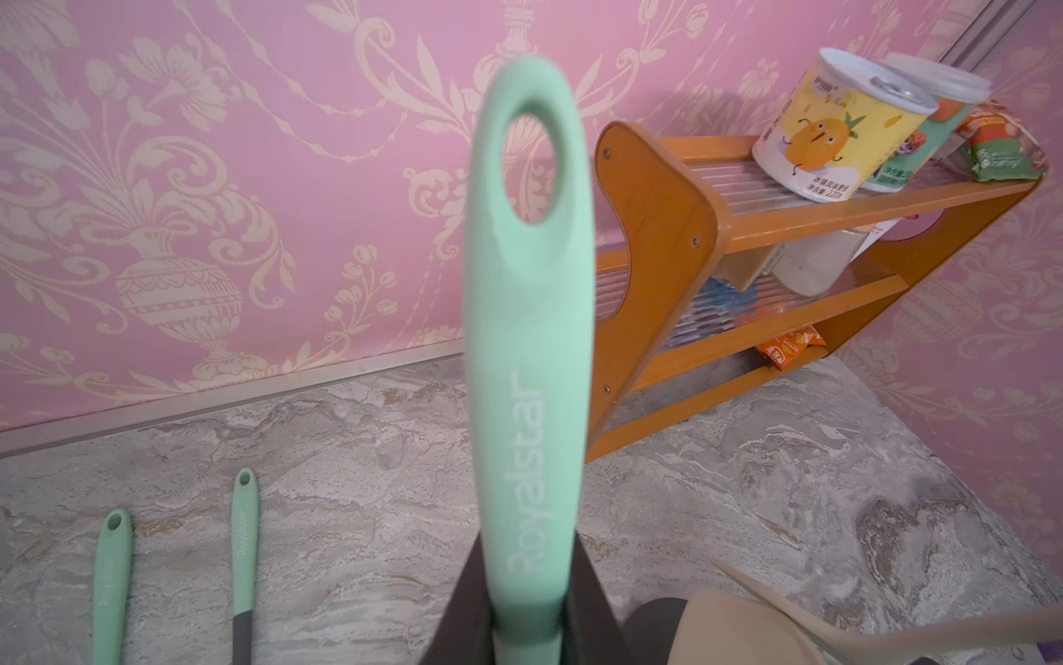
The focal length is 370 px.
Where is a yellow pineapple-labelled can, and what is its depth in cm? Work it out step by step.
Pixel: (854, 109)
Edges: (792, 94), (885, 160)
Apparent size = sqrt((885 - 792)^2 + (160 - 94)^2) = 114 px
True size ≈ 6.9 cm
Distance from the camera = focal length * true size / apparent size = 370 * 6.9 / 114 = 22.4 cm
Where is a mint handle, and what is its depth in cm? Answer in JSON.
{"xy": [116, 534], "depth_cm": 29.4}
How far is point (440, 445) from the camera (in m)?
0.398
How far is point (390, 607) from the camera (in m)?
0.306
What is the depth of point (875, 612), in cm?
37.7
